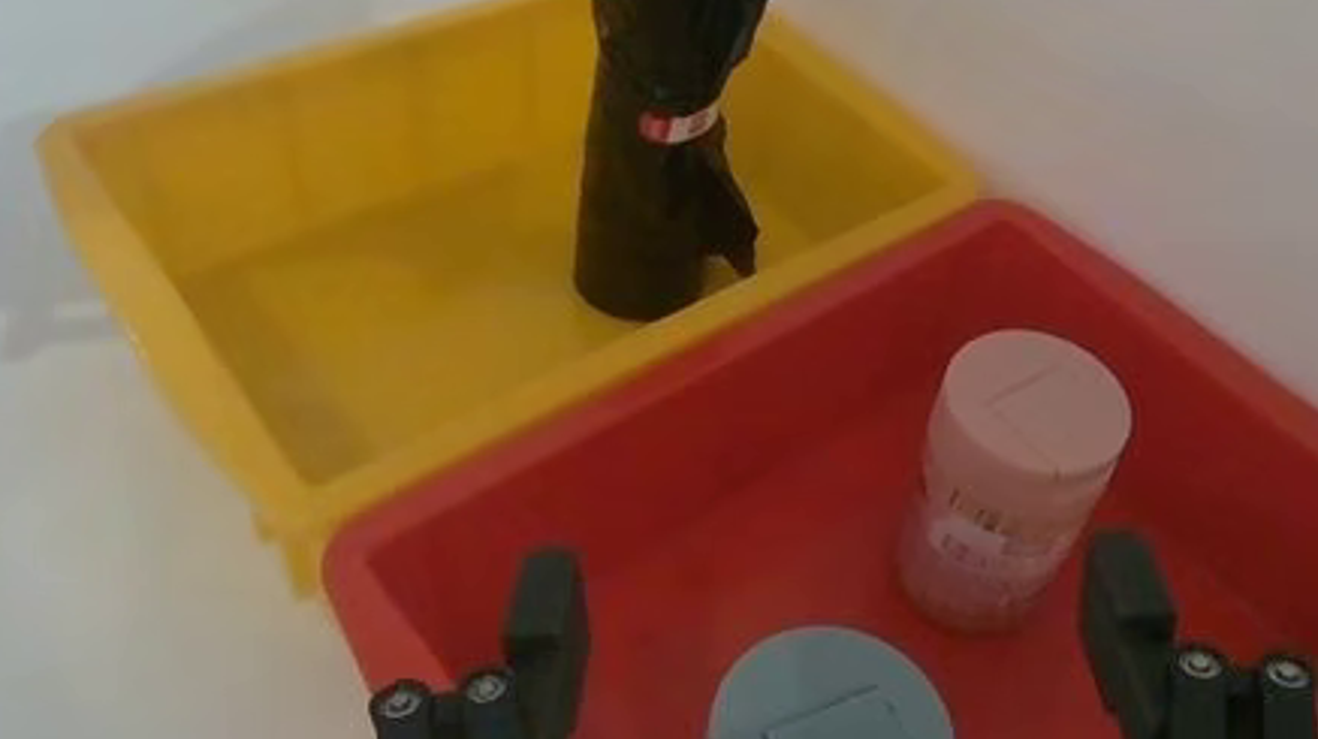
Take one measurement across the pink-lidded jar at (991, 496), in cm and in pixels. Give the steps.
Actual size ≈ 8.7 cm
Edge pixels: (933, 613), (1069, 341)
Size in pixels = √((1069 - 933)² + (613 - 341)²) = 304 px
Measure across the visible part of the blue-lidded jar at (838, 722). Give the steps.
Actual size ≈ 4.9 cm
Edge pixels: (705, 732), (949, 715)
Size in pixels = √((949 - 705)² + (732 - 715)²) = 245 px
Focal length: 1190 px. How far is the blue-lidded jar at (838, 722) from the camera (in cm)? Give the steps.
Distance from the camera = focal length × actual size / size in pixels = 1190 × 4.9 / 245 = 23.8 cm
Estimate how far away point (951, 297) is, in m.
0.381
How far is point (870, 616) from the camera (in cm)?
34.4
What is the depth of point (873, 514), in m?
0.368
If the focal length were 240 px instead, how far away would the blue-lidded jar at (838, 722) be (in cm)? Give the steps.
Distance from the camera = focal length × actual size / size in pixels = 240 × 4.9 / 245 = 4.8 cm
